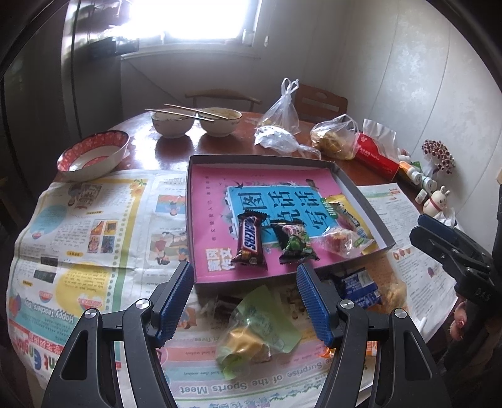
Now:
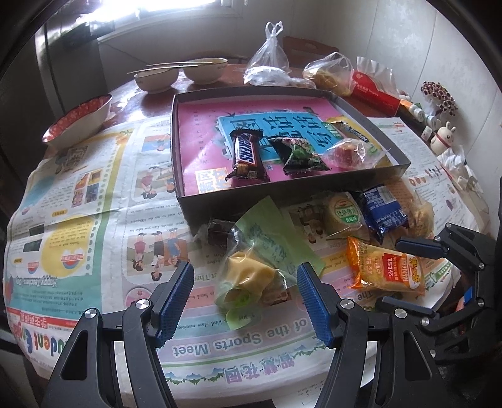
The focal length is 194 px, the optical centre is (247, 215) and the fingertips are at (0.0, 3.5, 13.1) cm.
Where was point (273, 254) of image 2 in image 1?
[263, 329]
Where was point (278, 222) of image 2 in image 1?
[270, 303]
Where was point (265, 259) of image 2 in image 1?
[256, 334]
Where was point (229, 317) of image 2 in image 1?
[225, 371]
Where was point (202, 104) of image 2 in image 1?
[213, 169]
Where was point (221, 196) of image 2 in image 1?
[227, 285]
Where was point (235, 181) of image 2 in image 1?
[239, 267]
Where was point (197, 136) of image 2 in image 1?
[207, 207]
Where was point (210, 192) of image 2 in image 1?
[219, 279]
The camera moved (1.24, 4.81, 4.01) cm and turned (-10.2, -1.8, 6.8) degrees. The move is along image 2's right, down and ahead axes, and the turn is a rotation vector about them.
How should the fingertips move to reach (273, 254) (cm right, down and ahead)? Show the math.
Same point in image 1: (263, 329)
Lens distortion: too large to triangulate
Estimated depth ≈ 13.7 cm
Right of the camera = (x - centre x) × depth / focal length = (273 - 247) × 13.7 / 194 = 1.8 cm
Down from the camera = (y - centre y) × depth / focal length = (254 - 215) × 13.7 / 194 = 2.8 cm
From the fingertips = (right, down, depth) - fingertips = (1.8, 2.8, 13.7) - (0.0, 3.5, 13.1) = (1.8, -0.7, 0.6) cm
Would the fingertips close on that exact spot? maybe
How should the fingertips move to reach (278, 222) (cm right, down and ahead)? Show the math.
Same point in image 1: (270, 303)
Lens distortion: too large to triangulate
Estimated depth ≈ 16.2 cm
Right of the camera = (x - centre x) × depth / focal length = (278 - 247) × 16.2 / 194 = 2.6 cm
Down from the camera = (y - centre y) × depth / focal length = (222 - 215) × 16.2 / 194 = 0.6 cm
From the fingertips = (right, down, depth) - fingertips = (2.6, 0.6, 16.2) - (0.0, 3.5, 13.1) = (2.6, -2.9, 3.1) cm
Would the fingertips close on that exact spot? no
